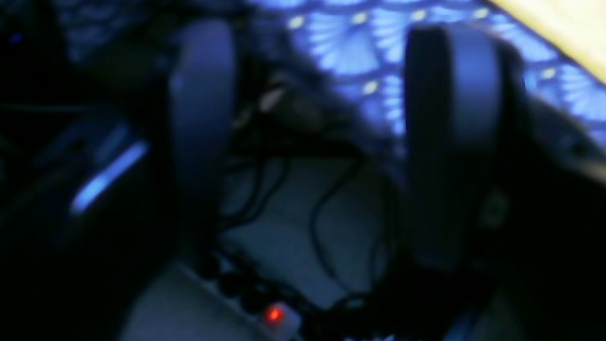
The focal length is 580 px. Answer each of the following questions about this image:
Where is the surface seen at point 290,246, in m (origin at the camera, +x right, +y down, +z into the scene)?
(-0.019, 0.122, 0.977)

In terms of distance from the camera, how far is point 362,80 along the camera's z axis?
229 mm

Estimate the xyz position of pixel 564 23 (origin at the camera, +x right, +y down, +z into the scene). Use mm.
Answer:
(115, -64, 244)

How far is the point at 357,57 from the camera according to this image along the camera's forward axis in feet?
0.753

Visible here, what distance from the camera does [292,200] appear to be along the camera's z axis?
0.988m

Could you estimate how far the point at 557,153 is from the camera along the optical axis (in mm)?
78

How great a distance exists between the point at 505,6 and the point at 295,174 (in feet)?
2.493

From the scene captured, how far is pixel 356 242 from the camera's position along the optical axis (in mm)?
989

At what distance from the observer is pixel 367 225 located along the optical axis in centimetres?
99.4

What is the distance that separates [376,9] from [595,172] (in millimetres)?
174

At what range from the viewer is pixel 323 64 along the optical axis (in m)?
0.227

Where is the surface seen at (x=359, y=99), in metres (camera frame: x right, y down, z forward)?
(0.023, -0.029, 0.229)

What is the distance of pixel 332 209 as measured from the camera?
99.3 cm

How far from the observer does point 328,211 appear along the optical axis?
992mm
